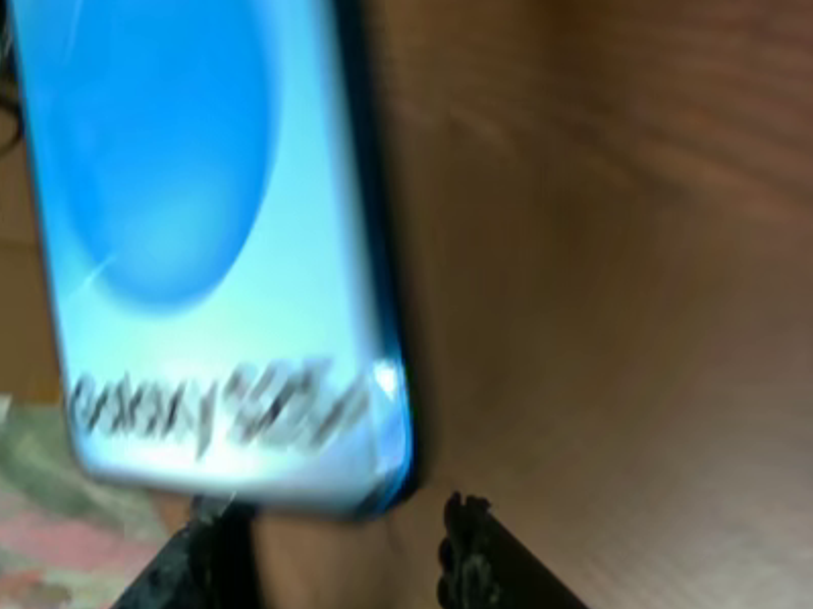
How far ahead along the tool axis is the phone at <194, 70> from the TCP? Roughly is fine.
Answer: Estimated 2 centimeters.
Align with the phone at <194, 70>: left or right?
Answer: Left, as far as I can tell.
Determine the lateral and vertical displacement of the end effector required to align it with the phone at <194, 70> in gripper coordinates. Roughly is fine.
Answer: Shift 2 centimeters left and 7 centimeters up.
